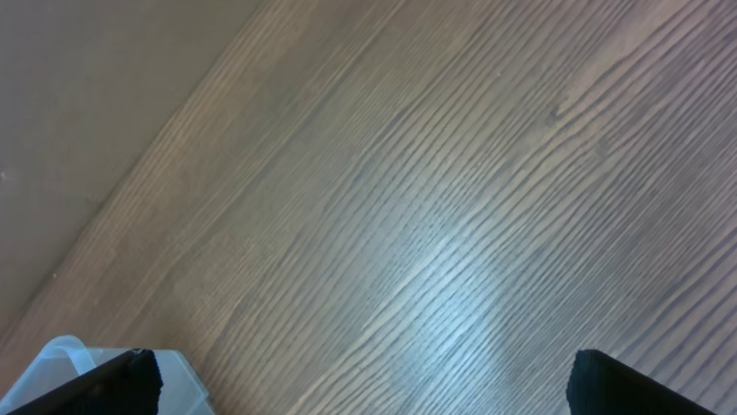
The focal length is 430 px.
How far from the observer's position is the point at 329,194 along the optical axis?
460mm

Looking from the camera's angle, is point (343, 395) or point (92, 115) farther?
point (92, 115)

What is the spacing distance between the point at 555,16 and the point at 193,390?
0.527 m

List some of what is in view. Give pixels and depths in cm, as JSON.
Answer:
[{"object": "bin", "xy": [61, 359], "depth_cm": 36.7}]

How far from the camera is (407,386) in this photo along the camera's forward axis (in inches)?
15.40

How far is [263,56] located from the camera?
0.530 m

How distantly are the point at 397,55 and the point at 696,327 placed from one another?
36.1 cm

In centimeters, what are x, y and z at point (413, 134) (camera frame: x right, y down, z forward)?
(4.6, -7.4, 44.1)

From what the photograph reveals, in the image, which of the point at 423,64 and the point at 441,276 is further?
the point at 423,64

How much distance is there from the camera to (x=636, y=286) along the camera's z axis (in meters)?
0.348

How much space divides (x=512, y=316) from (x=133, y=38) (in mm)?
491

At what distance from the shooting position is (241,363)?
453 millimetres

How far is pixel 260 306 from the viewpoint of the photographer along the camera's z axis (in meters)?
0.460

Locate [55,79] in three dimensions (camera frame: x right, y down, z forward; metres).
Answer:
(-0.331, -0.135, 0.447)

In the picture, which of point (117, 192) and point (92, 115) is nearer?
point (92, 115)

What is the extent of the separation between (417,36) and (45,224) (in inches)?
20.10

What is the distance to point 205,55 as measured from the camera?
0.550 meters

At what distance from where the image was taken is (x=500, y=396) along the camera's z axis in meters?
0.364
